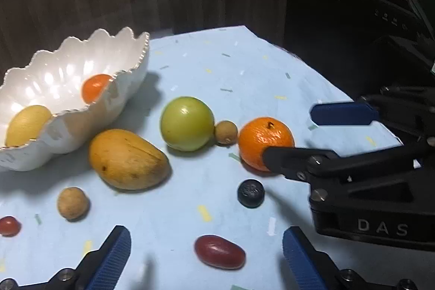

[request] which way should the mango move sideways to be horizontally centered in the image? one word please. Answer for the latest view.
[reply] right
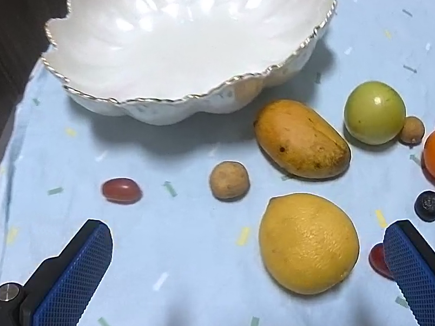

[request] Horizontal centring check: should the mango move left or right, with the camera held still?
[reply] left
